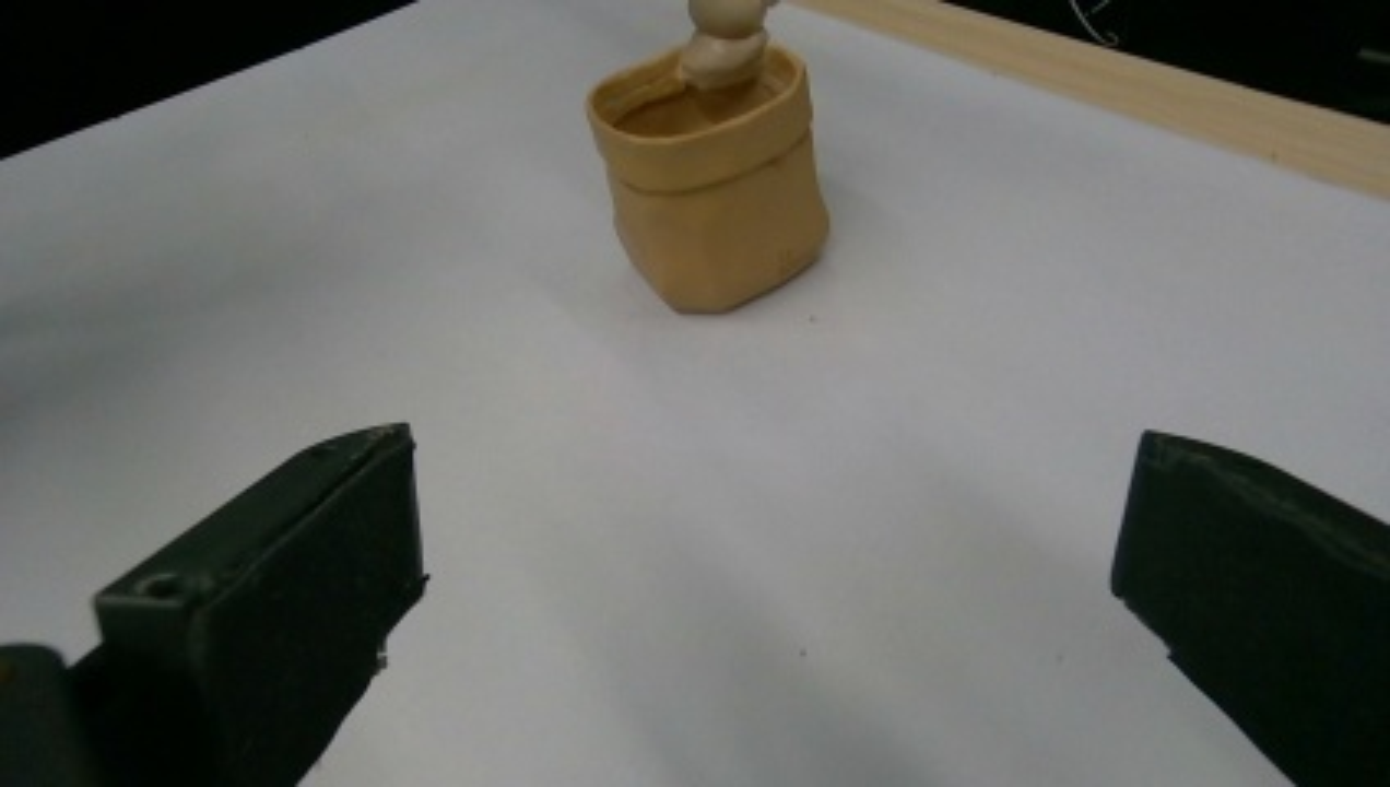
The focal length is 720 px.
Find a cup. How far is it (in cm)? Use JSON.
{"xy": [706, 175], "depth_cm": 23.4}
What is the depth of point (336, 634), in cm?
7.0
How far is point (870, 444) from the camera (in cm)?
23.3
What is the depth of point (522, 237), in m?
0.331
